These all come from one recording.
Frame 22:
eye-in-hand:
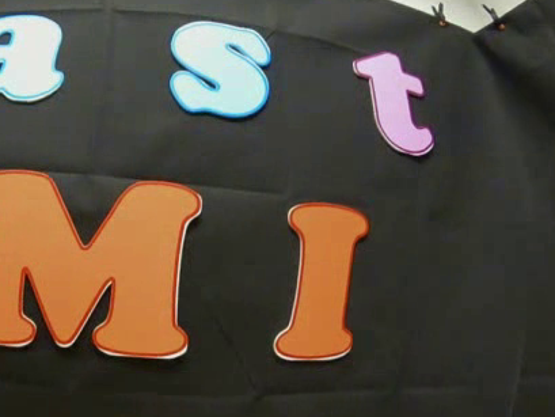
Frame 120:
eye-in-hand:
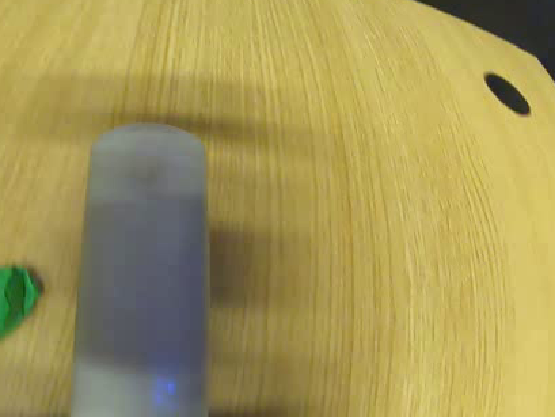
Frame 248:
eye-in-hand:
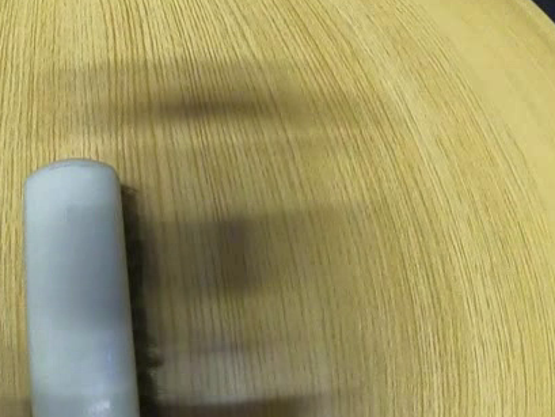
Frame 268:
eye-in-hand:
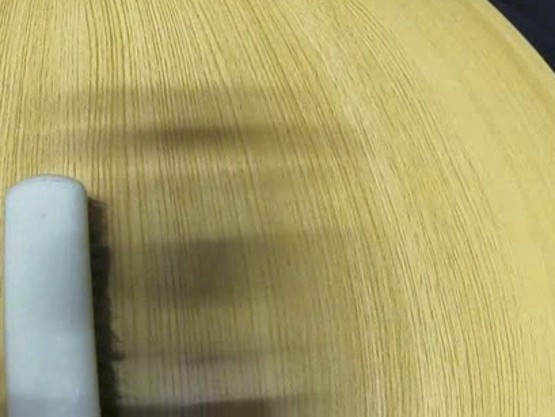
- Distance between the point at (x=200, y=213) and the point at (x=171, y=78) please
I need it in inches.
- Approximately 4.3in.
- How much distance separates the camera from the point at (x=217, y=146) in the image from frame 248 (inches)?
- I'd say 8.6in.
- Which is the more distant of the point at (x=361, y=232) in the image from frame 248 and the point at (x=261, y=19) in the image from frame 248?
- The point at (x=261, y=19) in the image from frame 248, I'd say.
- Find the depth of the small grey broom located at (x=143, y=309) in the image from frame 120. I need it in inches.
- 4.0in.
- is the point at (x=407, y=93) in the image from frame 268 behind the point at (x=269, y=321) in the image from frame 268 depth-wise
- Yes
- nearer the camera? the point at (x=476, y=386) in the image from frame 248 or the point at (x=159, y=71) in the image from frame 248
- That's the point at (x=476, y=386) in the image from frame 248.
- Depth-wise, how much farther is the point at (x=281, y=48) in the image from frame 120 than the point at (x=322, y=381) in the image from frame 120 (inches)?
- Estimated 4.4in.
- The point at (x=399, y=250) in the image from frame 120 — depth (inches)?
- It's about 8.7in away.
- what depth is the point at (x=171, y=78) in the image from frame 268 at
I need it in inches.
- The point at (x=171, y=78) in the image from frame 268 sits about 10.3in away.
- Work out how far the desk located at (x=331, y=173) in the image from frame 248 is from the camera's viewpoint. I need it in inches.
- Maybe 8.9in.
